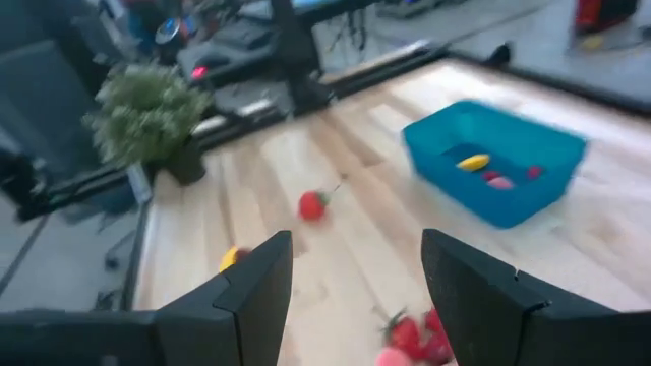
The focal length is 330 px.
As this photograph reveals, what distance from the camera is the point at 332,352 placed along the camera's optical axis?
0.307m

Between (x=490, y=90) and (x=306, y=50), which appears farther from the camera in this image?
(x=306, y=50)

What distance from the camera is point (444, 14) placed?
4.284 m

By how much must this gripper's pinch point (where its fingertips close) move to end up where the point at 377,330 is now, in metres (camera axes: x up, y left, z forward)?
(-0.120, -0.038, 0.203)

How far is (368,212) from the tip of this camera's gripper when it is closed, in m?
0.337

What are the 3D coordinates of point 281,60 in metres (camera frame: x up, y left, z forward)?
(0.255, 0.092, 0.673)

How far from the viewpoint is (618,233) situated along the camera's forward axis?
328 millimetres

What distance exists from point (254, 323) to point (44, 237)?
300.7 cm

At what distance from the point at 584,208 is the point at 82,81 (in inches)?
30.58

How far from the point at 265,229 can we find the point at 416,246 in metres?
0.209

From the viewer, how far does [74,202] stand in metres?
0.683

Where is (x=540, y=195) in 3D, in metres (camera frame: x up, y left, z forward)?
(-0.011, -0.231, 0.352)

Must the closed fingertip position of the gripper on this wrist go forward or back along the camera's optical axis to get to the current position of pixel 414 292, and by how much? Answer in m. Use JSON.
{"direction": "forward", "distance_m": 0.225}

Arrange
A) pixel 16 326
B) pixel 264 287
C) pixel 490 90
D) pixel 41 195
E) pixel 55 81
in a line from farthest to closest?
pixel 55 81, pixel 41 195, pixel 490 90, pixel 264 287, pixel 16 326

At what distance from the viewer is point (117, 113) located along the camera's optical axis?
0.485 m

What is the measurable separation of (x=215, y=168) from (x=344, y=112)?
11.44 inches

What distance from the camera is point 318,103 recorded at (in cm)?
74.2

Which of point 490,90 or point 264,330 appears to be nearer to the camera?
point 264,330

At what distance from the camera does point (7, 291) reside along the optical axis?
75.14 inches

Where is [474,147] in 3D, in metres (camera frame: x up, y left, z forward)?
(0.056, -0.222, 0.492)

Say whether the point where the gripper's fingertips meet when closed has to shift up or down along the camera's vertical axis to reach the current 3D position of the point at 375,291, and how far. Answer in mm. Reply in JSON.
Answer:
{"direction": "down", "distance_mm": 93}

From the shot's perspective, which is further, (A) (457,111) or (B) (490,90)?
(B) (490,90)

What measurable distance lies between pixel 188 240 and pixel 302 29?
1.484 ft

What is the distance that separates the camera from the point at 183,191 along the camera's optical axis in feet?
2.002

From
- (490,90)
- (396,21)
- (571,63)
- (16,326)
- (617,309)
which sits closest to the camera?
(16,326)

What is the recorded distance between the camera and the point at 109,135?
0.501 m

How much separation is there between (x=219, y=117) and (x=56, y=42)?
11.30 inches
